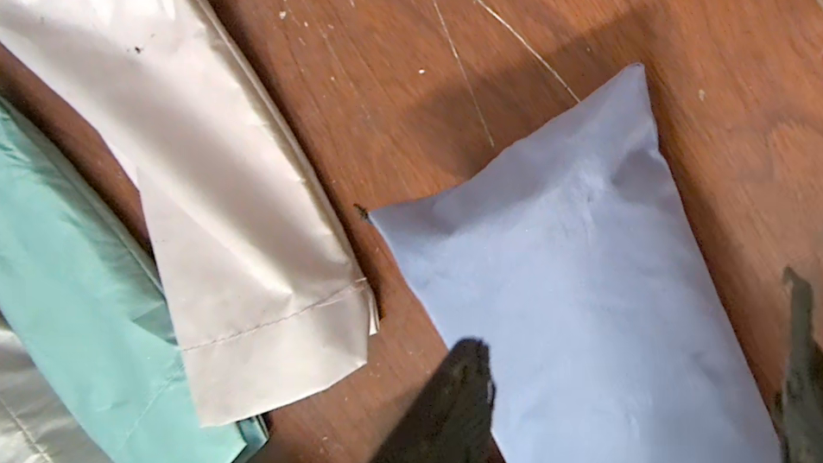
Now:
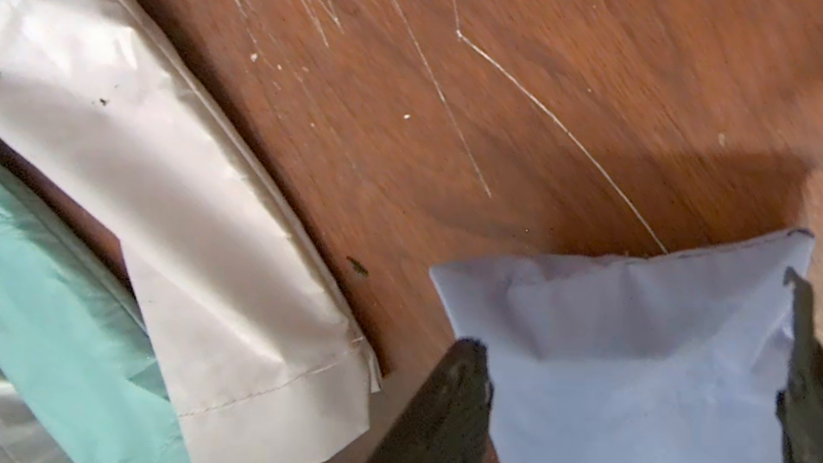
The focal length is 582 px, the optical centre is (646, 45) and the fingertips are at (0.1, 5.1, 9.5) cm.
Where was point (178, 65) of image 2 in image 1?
[212, 17]
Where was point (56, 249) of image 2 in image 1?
[70, 194]
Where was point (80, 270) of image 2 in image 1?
[92, 216]
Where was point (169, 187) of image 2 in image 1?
[194, 130]
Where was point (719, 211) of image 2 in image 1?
[697, 158]
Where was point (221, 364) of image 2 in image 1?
[230, 298]
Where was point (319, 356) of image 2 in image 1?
[325, 291]
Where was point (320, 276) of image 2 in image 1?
[329, 220]
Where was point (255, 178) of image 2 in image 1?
[274, 125]
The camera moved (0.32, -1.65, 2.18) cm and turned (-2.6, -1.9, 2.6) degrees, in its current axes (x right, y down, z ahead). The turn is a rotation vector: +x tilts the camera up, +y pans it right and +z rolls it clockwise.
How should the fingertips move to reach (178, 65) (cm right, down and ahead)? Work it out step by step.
Same point in image 1: (212, 17)
Lens distortion: small
Corrected for the turn = (212, 17) rotated by (2.6, 1.9, -2.6) degrees = (239, 10)
Shift in x = 239 - 178 = 61 px
Pixels from centre = 239 - 646 = -407 px
Depth = (focal length · move right - pixels from centre · move ahead) / shift = (582 · 0.32 - (-407) · 2.18) / 61 = (186.24 - (-887.26)) / 61 = 1073.5 / 61 = 17.6 cm
Right of the camera = (x - centre x) · depth / focal length = (178 - 646) · 17.6 / 582 = -14.2 cm
Down from the camera = (y - centre y) · depth / focal length = (65 - 45) · 17.6 / 582 = 0.6 cm
Offset = (right, down, depth) - fingertips = (-14.2, 0.6, 17.6) - (0.1, 5.1, 9.5) = (-14.3, -4.5, 8.1) cm
If I closed now, would that point be between the fingertips? no
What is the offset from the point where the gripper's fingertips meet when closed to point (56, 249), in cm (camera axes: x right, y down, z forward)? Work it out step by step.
Same point in image 1: (70, 194)
Lens distortion: small
Corrected for the turn = (70, 194) rotated by (2.6, 1.9, -2.6) degrees = (119, 186)
Shift in x = 119 - 56 = 63 px
Pixels from centre = 119 - 646 = -527 px
Depth = (focal length · move right - pixels from centre · move ahead) / shift = (582 · 0.32 - (-527) · 2.18) / 63 = (186.24 - (-1148.86)) / 63 = 1335.1 / 63 = 21.2 cm
Right of the camera ≈ -21.6 cm
Down from the camera ≈ 7.0 cm
Offset = (right, down, depth) - fingertips = (-21.6, 7.0, 21.2) - (0.1, 5.1, 9.5) = (-21.7, 1.9, 11.7) cm
If I closed now, would that point be between the fingertips? no
